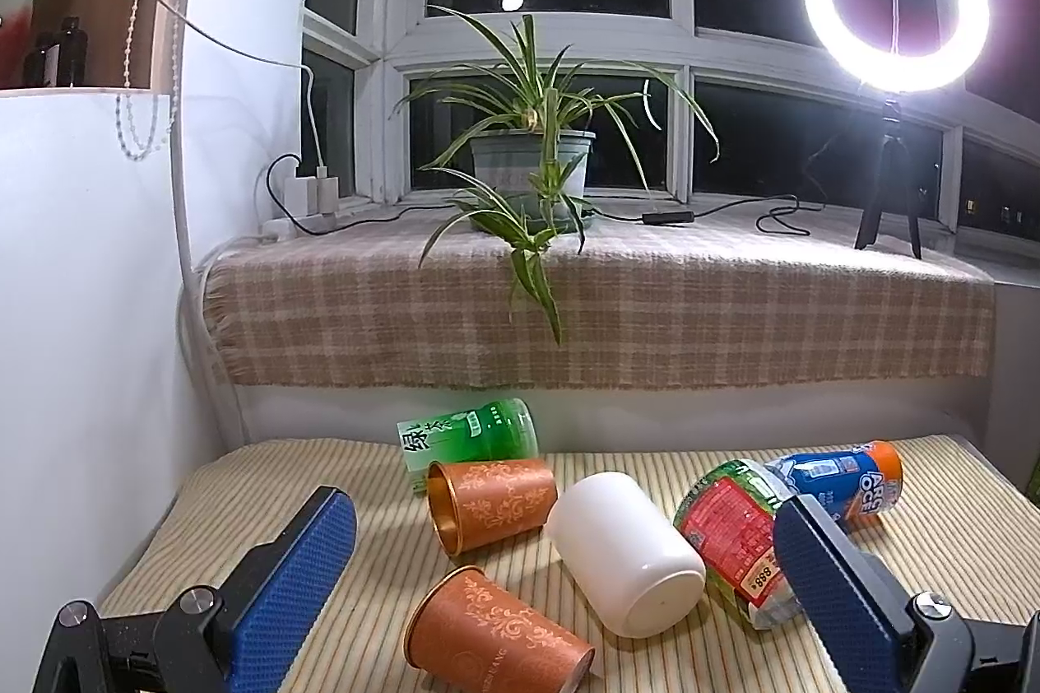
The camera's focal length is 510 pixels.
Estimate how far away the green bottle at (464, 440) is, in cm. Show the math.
Physical span ≈ 11.4 cm
Endpoints: (404, 459), (531, 420)
Span in pixels = √((531 - 404)² + (459 - 420)²) = 133 px
Distance = focal length × physical span / span in pixels = 510 × 11.4 / 133 = 43.7 cm
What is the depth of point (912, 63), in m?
0.440
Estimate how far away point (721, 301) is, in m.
0.458
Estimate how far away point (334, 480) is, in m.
0.432
